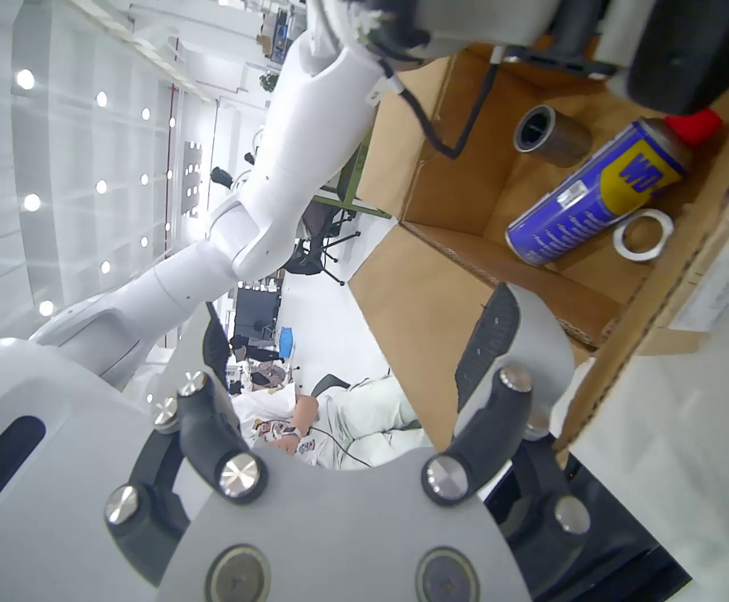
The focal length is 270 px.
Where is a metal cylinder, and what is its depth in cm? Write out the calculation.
Location: (561, 138)
Endpoints: (545, 160), (563, 114)
Size in pixels = sqrt((563 - 545)**2 + (160 - 114)**2) = 49 px
Real size ~ 4.8 cm
Distance = focal length * real size / size in pixels = 270 * 4.8 / 49 = 26.4 cm
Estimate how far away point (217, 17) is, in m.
4.682
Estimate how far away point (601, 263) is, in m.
0.273
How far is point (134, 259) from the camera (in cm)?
534.1
